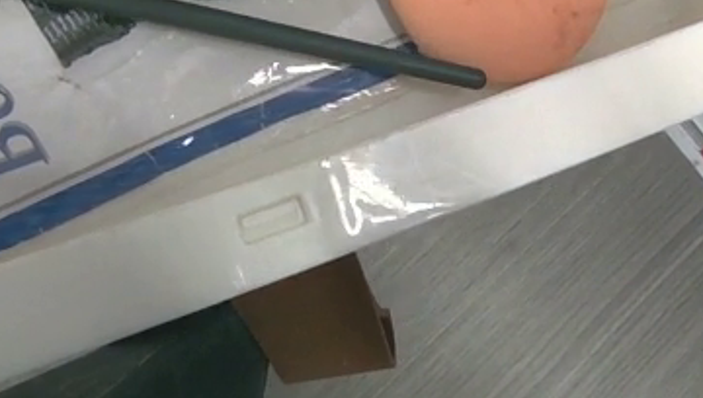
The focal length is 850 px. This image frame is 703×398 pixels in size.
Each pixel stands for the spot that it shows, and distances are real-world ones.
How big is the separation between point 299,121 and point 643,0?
0.286 feet

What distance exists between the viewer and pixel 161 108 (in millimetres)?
184

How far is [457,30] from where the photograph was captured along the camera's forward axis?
18.3 cm

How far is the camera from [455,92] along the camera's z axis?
19.1cm

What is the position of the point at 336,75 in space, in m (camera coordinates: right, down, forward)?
(-0.002, -0.027, 0.187)

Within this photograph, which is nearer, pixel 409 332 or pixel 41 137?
pixel 41 137

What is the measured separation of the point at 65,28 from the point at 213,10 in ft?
0.095

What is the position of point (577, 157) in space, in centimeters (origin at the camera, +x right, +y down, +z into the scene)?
(3.6, -0.7, 13.0)

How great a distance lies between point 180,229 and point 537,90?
0.056 meters

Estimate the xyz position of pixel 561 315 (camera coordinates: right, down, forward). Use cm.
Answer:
(8.9, 4.9, 34.7)

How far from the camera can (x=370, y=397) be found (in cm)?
33.9

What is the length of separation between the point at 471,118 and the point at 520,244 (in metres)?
0.228

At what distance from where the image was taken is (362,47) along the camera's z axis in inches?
7.26

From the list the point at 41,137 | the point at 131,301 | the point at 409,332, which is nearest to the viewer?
the point at 131,301

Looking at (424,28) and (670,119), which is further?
(424,28)

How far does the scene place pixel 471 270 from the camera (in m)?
0.345

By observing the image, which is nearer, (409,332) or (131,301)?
(131,301)

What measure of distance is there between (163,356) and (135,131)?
0.273 feet

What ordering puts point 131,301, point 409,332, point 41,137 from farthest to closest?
point 409,332 > point 41,137 > point 131,301

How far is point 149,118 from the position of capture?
184mm

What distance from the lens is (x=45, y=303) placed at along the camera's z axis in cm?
11.9

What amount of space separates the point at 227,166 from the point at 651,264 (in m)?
0.229

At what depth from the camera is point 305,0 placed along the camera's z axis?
18.7 centimetres
